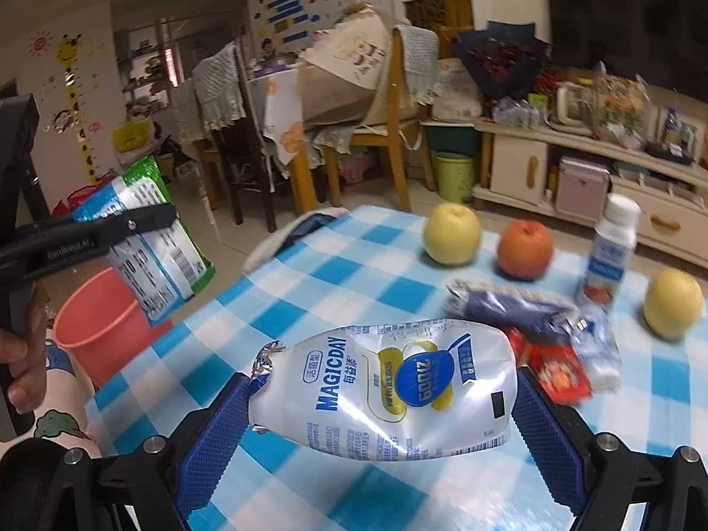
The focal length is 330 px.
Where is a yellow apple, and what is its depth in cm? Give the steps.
Position in the image: (453, 229)
Endpoints: (451, 203), (451, 265)
Apparent size = 265 − 203 = 62 px
Actual size ≈ 8.1 cm
Depth = focal length × actual size ÷ apparent size = 330 × 8.1 ÷ 62 = 43.1 cm
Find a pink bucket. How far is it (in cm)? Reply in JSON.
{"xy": [114, 331], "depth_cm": 32.6}
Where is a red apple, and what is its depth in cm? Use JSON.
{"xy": [524, 253], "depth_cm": 37.2}
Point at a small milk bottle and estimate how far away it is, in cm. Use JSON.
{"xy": [614, 244], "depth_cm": 28.1}
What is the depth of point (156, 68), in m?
2.72
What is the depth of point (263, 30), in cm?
201.3
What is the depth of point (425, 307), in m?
0.38
